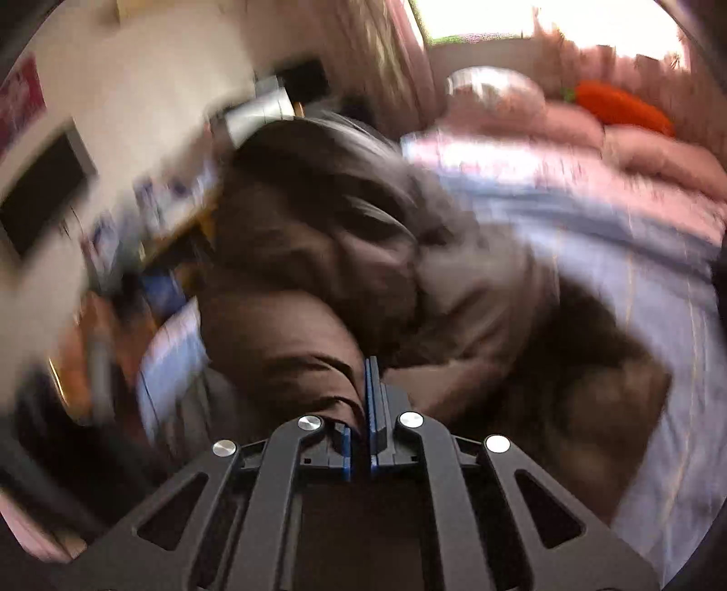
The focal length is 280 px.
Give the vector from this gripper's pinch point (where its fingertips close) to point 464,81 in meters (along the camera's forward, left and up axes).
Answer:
(0.806, -0.485, 1.072)

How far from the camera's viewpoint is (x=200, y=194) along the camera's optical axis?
138.7 cm

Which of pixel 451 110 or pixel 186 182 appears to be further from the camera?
pixel 186 182

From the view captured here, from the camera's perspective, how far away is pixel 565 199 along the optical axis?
0.53 meters

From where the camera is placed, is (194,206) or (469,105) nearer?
(469,105)

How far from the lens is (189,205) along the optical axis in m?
1.39

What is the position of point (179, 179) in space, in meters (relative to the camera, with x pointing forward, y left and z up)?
(1.381, 1.169, 0.787)

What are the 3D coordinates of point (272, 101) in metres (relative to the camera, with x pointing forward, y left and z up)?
(1.344, 0.552, 1.254)

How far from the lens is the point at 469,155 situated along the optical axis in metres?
0.85

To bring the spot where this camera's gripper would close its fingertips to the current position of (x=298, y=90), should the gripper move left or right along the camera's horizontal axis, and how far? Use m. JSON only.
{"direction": "left", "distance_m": 0.502}

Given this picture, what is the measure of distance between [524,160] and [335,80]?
1822 millimetres

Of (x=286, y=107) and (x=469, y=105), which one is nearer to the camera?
(x=469, y=105)

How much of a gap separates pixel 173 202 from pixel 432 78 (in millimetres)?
1788

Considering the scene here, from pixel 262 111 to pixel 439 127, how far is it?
1066mm

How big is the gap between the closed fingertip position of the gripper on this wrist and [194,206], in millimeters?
1702

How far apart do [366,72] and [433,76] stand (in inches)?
18.13

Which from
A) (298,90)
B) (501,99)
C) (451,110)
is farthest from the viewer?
(298,90)

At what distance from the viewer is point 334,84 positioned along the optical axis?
1762 mm

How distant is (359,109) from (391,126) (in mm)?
309

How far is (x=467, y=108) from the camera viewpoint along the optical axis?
101.2cm

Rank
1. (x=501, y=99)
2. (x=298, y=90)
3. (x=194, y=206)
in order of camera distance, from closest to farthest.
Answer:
(x=501, y=99)
(x=194, y=206)
(x=298, y=90)

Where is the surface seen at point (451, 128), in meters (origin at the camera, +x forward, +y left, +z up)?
(1.074, -0.426, 0.811)

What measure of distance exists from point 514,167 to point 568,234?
35.6cm

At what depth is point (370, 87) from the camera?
1.50 meters

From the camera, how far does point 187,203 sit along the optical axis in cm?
138.8

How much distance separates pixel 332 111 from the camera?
62.65 inches
